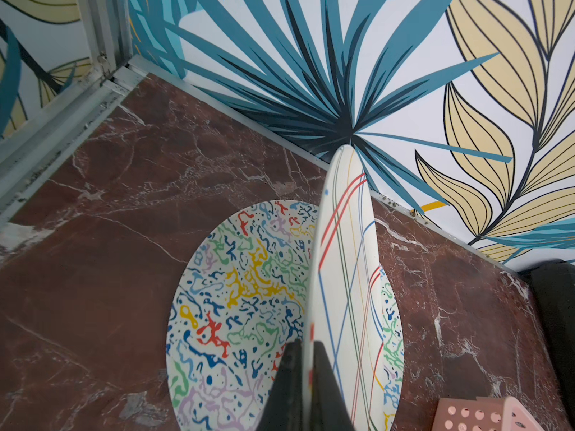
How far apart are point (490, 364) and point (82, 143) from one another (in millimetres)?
576

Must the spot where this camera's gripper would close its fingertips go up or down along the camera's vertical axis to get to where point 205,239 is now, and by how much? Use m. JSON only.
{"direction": "up", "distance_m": 0.028}

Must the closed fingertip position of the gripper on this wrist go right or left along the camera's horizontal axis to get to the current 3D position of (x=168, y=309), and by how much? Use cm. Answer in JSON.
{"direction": "left", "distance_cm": 10.7}

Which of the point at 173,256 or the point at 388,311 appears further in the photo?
the point at 388,311

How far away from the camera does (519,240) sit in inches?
17.39

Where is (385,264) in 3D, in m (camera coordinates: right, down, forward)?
(0.141, 0.065, 0.336)

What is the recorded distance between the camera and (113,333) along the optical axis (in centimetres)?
19.3

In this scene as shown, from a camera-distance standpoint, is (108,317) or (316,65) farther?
(316,65)

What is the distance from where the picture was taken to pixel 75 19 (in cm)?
27.7

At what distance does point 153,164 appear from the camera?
0.26 meters

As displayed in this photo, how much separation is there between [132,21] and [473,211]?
1.863ft

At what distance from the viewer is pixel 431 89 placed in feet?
0.90

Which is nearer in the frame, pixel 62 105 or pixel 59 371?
pixel 59 371

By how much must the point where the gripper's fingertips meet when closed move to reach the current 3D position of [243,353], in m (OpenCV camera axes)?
(-0.046, 0.068, 0.129)

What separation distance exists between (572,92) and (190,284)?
0.44m

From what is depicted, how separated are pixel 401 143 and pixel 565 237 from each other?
0.38 meters

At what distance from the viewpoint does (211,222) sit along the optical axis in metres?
0.26

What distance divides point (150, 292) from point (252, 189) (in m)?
0.14

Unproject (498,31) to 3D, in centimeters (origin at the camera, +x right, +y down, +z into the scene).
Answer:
(20.5, -16.8, 22.0)

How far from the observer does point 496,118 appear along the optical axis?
0.924ft

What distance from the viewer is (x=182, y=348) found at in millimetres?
211

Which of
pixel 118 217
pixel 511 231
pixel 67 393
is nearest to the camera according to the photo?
pixel 67 393

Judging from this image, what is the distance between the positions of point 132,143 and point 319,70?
22.1 centimetres

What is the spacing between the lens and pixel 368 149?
0.36 metres

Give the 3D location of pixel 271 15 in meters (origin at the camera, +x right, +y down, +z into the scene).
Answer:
(-0.016, -0.199, 0.257)

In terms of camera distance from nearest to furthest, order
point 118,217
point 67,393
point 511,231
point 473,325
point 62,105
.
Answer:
point 67,393, point 118,217, point 62,105, point 473,325, point 511,231

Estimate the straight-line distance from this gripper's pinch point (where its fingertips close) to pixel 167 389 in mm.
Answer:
157
